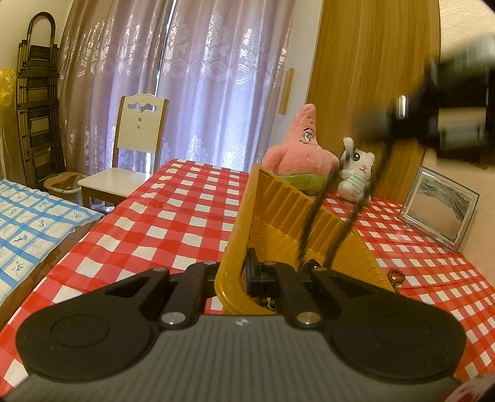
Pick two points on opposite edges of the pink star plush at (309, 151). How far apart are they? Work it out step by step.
Real size ≈ 16.2 cm
Opposite edges: (286, 134), (334, 170)
Apparent size = √((334 - 286)² + (170 - 134)²) = 60 px
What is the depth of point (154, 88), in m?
1.367
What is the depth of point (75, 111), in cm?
143.3
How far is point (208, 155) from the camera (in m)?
1.546
